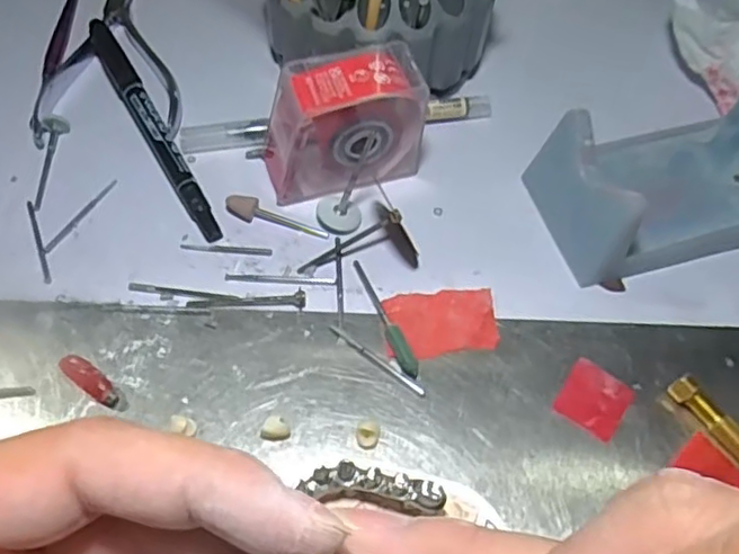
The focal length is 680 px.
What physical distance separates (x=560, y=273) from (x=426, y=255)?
5.4 cm

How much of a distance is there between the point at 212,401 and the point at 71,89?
0.179 m

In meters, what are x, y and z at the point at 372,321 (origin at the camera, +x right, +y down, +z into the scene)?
(0.001, 0.017, 0.266)

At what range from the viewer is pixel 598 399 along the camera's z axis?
0.253m

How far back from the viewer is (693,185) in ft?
0.979

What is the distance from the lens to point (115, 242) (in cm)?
28.2

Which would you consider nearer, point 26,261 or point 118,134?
point 26,261

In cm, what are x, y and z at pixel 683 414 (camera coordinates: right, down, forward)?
(11.1, 4.9, 25.0)

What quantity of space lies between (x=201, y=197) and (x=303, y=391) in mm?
97

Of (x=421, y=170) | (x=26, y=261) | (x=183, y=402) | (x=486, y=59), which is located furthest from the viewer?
(x=486, y=59)

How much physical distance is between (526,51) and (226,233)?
0.184 meters

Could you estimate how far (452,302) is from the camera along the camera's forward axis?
270 millimetres

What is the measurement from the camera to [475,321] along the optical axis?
0.871ft

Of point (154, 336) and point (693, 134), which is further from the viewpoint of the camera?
point (693, 134)

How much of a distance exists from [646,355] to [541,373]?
0.041 m

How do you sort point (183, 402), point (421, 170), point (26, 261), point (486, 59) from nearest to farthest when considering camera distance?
point (183, 402), point (26, 261), point (421, 170), point (486, 59)

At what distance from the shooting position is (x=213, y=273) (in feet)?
0.902

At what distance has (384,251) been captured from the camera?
0.283 m

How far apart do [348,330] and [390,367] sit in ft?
0.071

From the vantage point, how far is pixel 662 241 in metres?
0.283

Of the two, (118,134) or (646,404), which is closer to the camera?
(646,404)

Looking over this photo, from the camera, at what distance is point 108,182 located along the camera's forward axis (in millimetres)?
296

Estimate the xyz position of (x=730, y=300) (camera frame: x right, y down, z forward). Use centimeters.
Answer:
(14.2, 0.9, 27.9)
